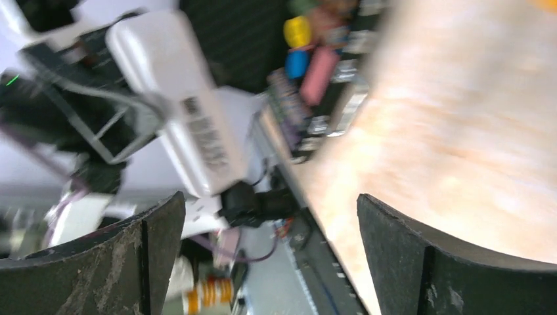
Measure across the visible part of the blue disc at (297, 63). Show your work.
Actual size ≈ 4.9 cm
Opposite edges: (297, 50), (297, 78)
Size in the image = 78 - 50 = 28 px
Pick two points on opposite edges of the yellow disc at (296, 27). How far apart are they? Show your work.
Actual size ≈ 4.9 cm
Opposite edges: (293, 18), (302, 46)
Size in the image = √((302 - 293)² + (46 - 18)²) = 29 px
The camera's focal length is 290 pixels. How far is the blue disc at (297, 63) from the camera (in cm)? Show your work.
Depth = focal length · actual size / size in the image = 290 · 4.9 / 28 = 50.8 cm
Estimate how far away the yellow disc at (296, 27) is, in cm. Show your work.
Depth = focal length · actual size / size in the image = 290 · 4.9 / 29 = 49.0 cm
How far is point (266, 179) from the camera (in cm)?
71.4
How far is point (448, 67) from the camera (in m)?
0.282
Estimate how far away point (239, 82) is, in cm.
64.3
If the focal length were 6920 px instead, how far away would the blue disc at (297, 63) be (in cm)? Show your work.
Depth = focal length · actual size / size in the image = 6920 · 4.9 / 28 = 1211.0 cm
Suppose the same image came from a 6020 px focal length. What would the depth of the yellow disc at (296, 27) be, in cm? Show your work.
Depth = focal length · actual size / size in the image = 6020 · 4.9 / 29 = 1017.2 cm
